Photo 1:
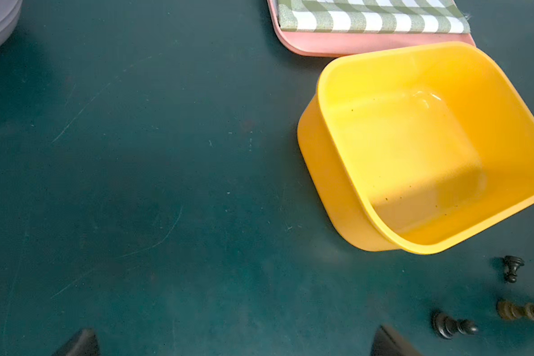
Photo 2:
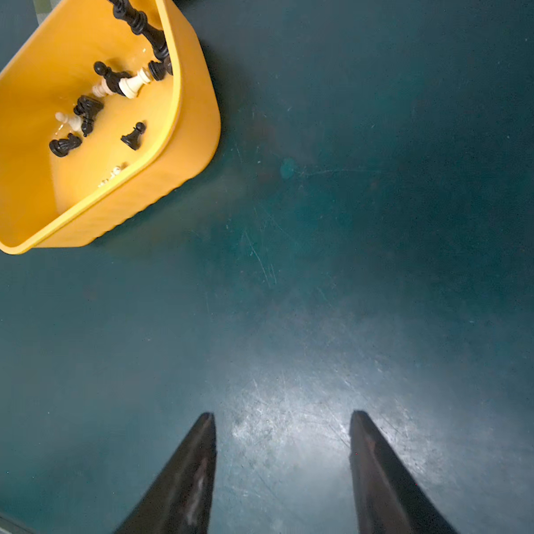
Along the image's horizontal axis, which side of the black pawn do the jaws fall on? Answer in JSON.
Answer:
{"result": "right"}
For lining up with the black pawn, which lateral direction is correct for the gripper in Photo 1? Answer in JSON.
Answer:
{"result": "right"}
